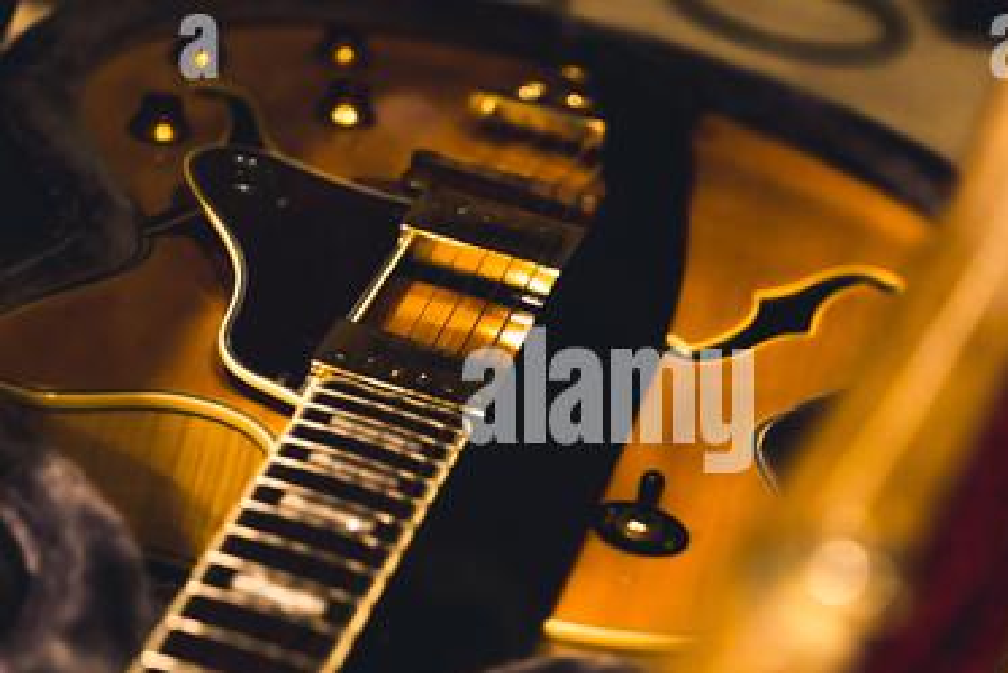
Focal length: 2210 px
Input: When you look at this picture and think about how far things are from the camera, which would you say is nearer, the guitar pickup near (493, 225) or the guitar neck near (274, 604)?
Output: It looks like the guitar neck is nearer.
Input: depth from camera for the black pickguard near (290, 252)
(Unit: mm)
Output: 966 mm.
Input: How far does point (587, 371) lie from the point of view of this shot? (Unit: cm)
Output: 95.2 cm, roughly.
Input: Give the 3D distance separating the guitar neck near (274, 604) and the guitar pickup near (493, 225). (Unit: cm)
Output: It comes to 29.6 cm.
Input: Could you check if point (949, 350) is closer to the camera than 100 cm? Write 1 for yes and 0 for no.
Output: 1
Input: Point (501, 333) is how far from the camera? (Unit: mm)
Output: About 933 mm.
